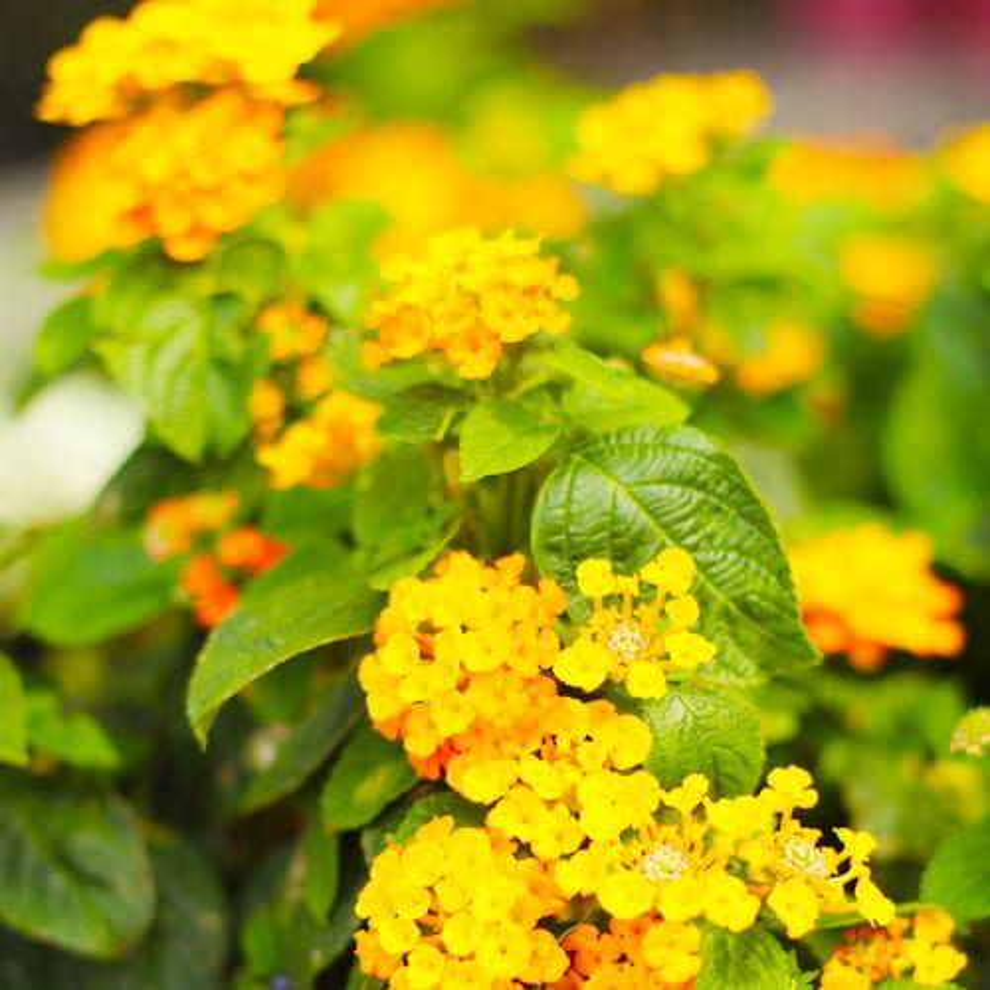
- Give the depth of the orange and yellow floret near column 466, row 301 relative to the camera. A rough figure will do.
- 347 mm
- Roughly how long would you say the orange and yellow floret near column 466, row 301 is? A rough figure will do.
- 32 mm
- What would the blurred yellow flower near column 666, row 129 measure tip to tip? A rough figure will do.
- 41 mm
